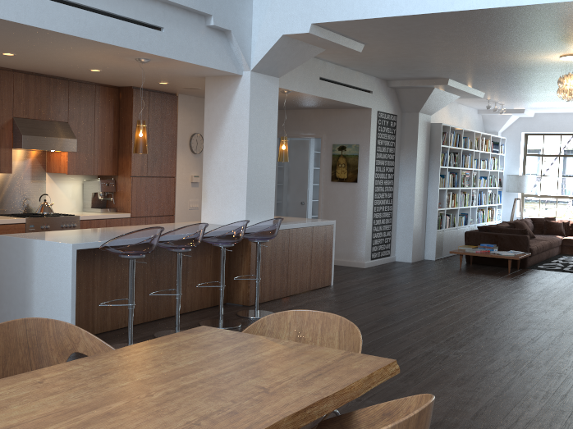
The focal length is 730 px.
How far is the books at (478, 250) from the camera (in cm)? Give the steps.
Edge pixels: (461, 249), (490, 251)
True span ≈ 48.3 cm
Apparent span = √((490 − 461)² + (251 − 249)²) = 29 px
Distance from the camera = focal length × true span ÷ apparent span = 730 × 48.3 ÷ 29 = 1215.8 cm
